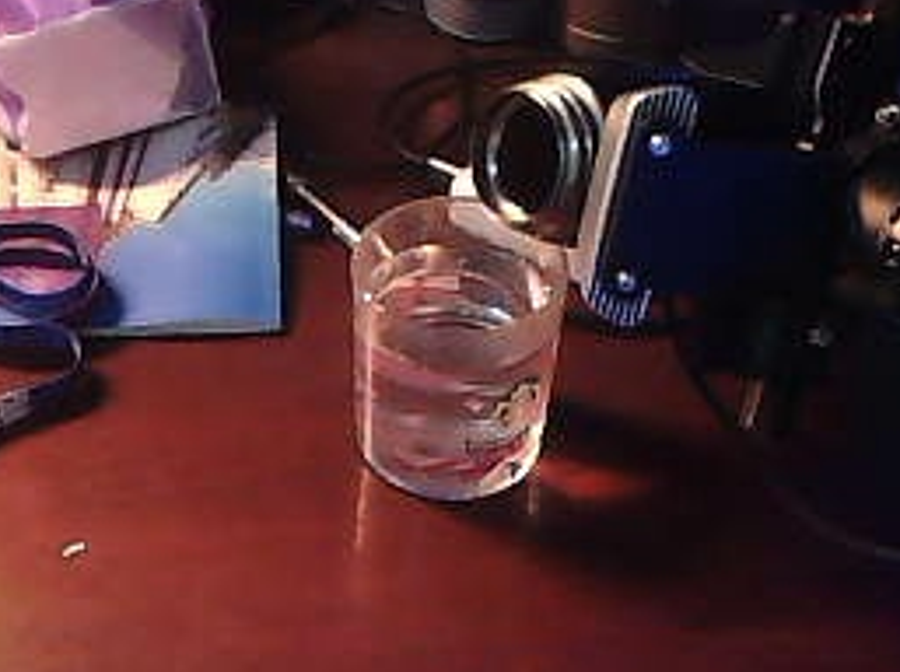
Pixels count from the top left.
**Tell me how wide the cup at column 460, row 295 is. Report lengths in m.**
0.073 meters

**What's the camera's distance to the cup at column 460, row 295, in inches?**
23.3 inches

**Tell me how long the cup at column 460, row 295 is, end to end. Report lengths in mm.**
116 millimeters

